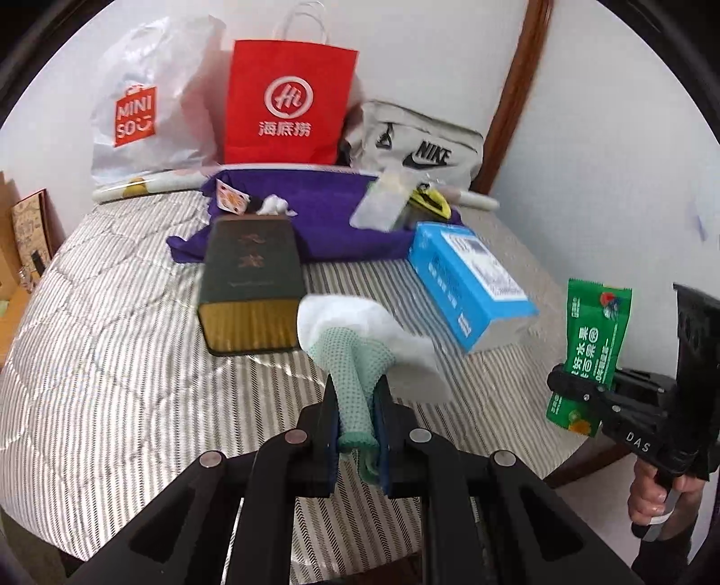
which nearer pixel 411,346 or pixel 410,457 - pixel 410,457
depth at pixel 137,371 - 17.1 centimetres
pixel 301,200 camera range - 40.2 centimetres
pixel 303,425 distance from lens - 8.3 centimetres
pixel 547,209 or pixel 589,289 farther away - pixel 547,209
pixel 137,371 to pixel 410,457 dist - 22.0 centimetres
